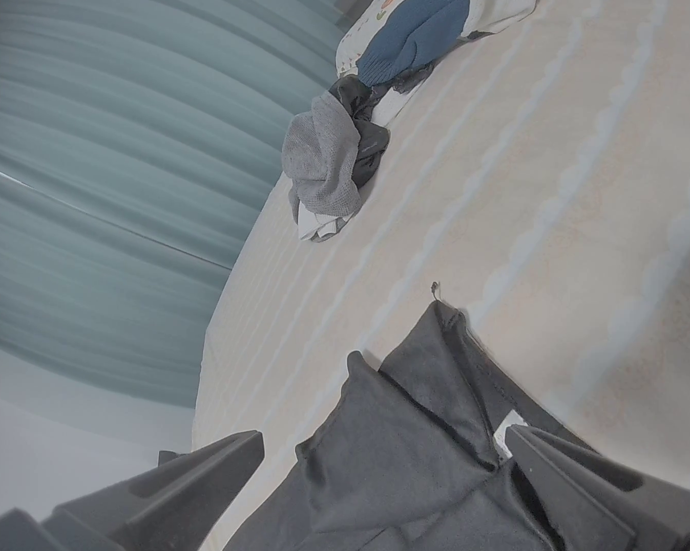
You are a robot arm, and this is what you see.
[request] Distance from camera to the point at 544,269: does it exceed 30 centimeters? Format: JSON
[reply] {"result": false}
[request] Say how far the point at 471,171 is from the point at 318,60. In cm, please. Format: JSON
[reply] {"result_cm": 145.8}
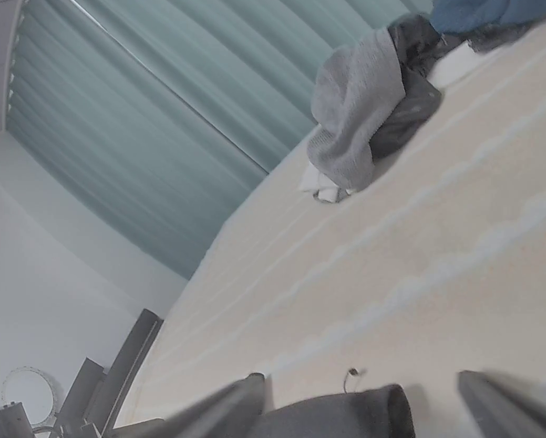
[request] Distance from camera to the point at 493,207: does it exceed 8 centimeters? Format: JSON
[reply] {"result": true}
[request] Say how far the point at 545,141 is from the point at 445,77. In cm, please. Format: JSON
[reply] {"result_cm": 21.9}
